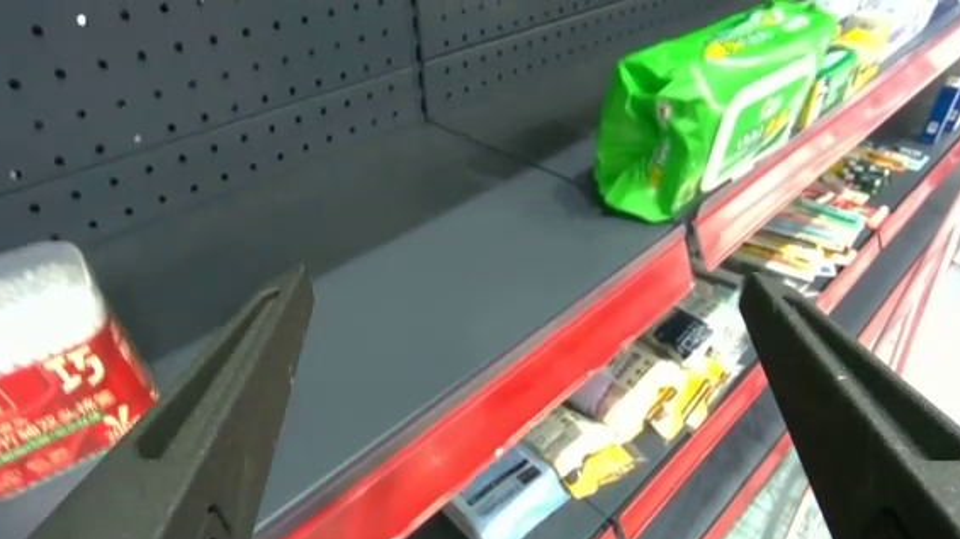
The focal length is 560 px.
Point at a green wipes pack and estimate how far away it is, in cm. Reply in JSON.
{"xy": [705, 96], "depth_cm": 34.4}
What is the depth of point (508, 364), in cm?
30.8
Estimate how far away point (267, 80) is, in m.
0.48
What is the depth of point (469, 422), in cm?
29.4
